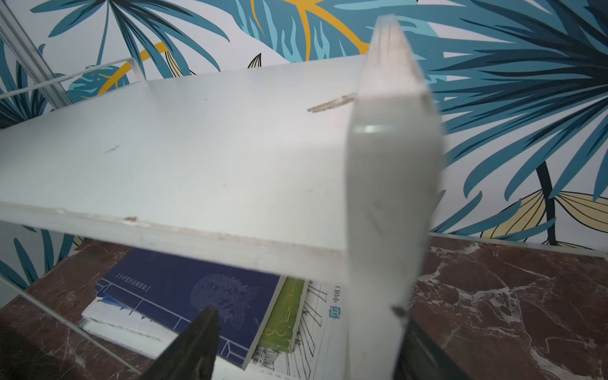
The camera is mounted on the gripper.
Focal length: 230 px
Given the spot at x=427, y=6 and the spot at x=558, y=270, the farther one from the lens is the spot at x=558, y=270.
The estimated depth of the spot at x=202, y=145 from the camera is ten centimetres.
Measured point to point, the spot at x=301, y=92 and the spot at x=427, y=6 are twenty-nine centimetres apart.
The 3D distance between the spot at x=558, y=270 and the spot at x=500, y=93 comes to thirty centimetres.
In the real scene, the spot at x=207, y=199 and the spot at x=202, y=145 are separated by four centimetres, point to point.
